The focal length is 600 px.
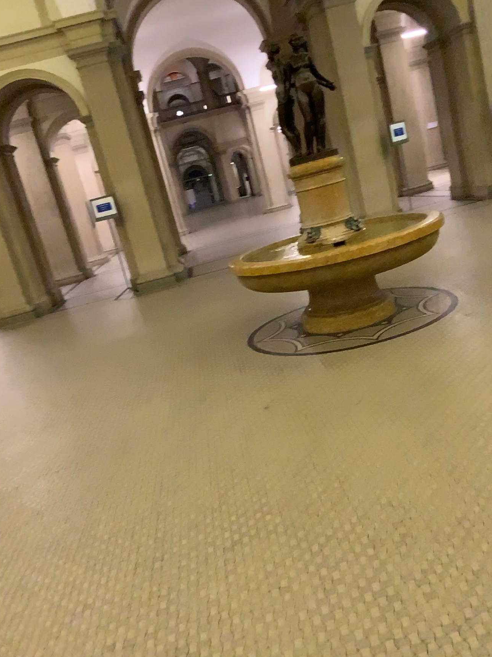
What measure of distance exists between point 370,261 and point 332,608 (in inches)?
122

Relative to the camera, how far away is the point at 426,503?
2.57 metres

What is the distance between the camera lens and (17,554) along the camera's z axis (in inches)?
120

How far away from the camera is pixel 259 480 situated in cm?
314

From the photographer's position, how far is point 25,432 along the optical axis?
4769mm

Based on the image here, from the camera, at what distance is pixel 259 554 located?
251 cm

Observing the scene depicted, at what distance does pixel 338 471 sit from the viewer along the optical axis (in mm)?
3021

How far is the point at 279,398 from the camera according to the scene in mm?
4204

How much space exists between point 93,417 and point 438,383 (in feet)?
8.46

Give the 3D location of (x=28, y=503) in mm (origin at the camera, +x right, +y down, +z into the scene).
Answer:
(-1277, 1027, 3585)

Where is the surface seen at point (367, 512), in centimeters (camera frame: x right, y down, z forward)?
(53, 79, 262)

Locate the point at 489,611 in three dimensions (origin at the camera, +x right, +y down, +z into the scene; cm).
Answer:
(78, 90, 193)

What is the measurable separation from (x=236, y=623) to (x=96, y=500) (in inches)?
58.0

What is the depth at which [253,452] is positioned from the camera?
3482 mm

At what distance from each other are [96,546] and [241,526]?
728mm

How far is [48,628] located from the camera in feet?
7.94

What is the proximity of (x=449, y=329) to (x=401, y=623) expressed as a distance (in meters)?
3.03

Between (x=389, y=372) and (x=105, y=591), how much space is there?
239 cm
